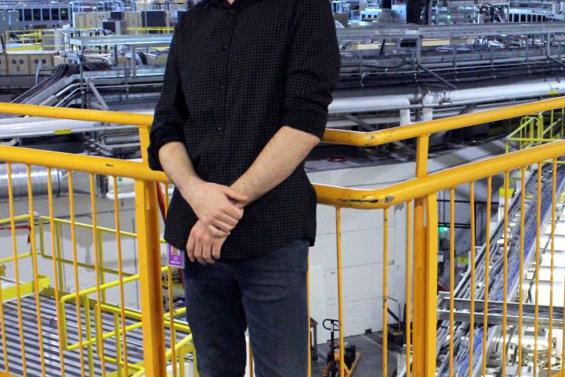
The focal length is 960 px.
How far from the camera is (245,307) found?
9.14ft

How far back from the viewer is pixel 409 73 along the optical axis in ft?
54.3

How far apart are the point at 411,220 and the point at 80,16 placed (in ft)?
76.3

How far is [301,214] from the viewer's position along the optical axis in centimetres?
270

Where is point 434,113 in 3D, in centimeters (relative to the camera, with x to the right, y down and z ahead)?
(271, -135, 1702)

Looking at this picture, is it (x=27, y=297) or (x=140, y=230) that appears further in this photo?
(x=27, y=297)

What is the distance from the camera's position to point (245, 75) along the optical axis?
105 inches

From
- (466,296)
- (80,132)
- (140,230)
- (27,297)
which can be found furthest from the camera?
(80,132)

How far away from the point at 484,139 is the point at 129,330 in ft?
41.4

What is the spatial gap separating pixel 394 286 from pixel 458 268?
1.66 m

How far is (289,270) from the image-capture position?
106 inches

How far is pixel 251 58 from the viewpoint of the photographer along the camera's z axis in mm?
2668

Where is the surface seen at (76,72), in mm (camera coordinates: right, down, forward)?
(-3110, -1770, 15371)

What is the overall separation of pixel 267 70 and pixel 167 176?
1.84 ft

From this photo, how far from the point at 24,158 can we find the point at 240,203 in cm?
160

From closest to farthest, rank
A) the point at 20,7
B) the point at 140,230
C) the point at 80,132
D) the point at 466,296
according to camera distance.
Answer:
the point at 140,230 < the point at 466,296 < the point at 80,132 < the point at 20,7

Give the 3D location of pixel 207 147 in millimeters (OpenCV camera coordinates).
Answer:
(-204, -115, 2750)

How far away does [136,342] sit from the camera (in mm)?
7923

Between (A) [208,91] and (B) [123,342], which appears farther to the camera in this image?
(B) [123,342]

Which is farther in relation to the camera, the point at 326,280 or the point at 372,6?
the point at 372,6

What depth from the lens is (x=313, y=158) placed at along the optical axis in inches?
662

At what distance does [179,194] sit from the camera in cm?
285

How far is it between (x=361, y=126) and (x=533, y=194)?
7.50 m
